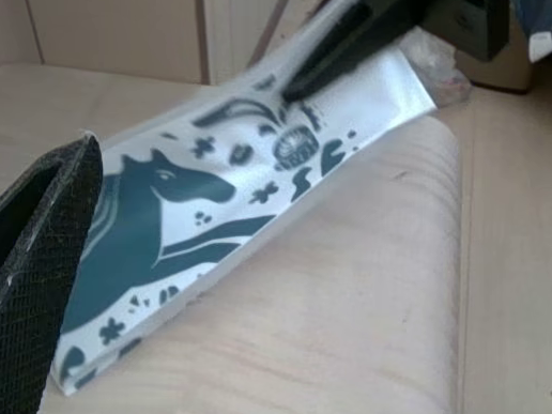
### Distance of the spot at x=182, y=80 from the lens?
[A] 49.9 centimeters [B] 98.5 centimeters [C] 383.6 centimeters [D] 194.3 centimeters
[A] 49.9 centimeters

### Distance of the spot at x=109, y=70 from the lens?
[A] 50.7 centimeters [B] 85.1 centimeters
[A] 50.7 centimeters

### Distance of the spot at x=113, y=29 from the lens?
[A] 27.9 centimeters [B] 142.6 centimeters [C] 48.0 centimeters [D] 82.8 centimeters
[C] 48.0 centimeters

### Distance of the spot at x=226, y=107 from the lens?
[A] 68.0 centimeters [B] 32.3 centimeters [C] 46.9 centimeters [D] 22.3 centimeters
[B] 32.3 centimeters

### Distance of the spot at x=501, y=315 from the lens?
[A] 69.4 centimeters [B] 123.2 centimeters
[B] 123.2 centimeters

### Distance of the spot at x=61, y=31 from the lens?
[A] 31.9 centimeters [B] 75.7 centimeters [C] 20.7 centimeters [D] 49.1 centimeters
[D] 49.1 centimeters

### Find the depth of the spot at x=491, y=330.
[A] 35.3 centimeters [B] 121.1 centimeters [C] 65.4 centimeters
[B] 121.1 centimeters

